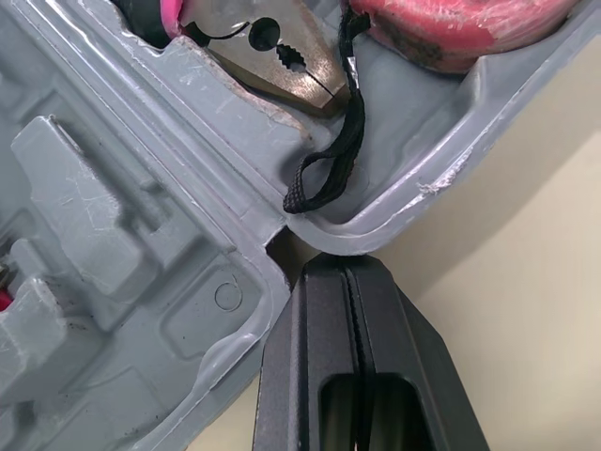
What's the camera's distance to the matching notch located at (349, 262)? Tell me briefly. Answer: 8.3 centimetres.
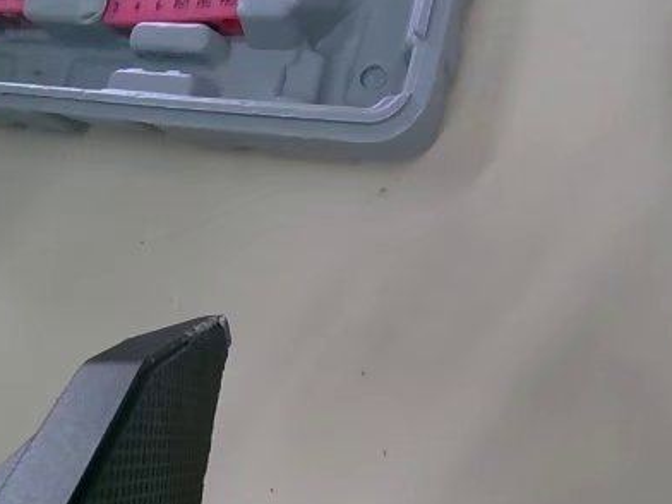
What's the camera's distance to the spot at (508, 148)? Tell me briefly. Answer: 17.6 centimetres.
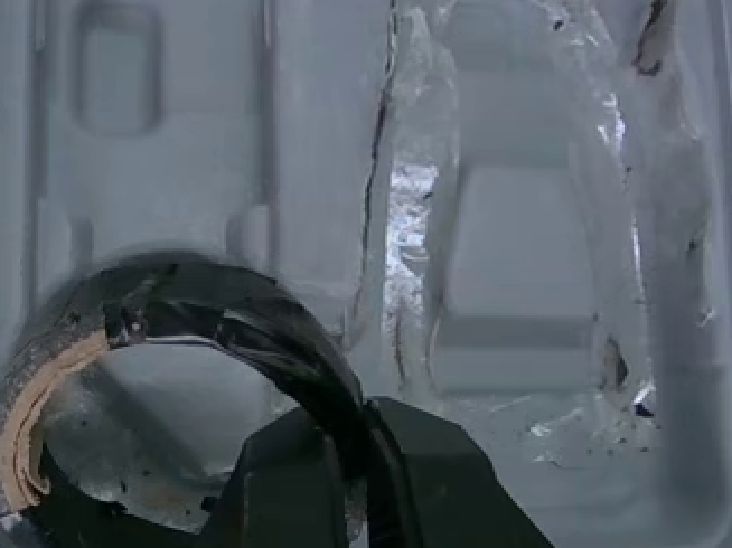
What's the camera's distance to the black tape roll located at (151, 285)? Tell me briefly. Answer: 8.2 centimetres.
